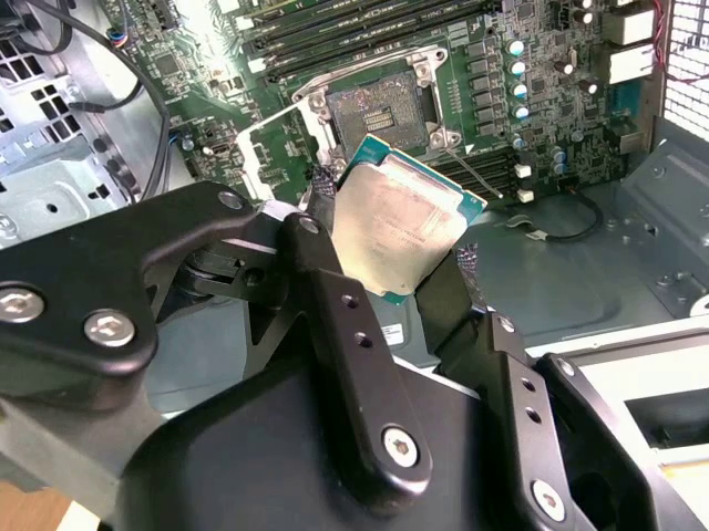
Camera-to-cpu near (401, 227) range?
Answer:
143 mm
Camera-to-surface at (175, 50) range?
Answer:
275 mm
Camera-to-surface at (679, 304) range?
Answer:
206 mm
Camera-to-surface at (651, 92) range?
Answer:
258 mm
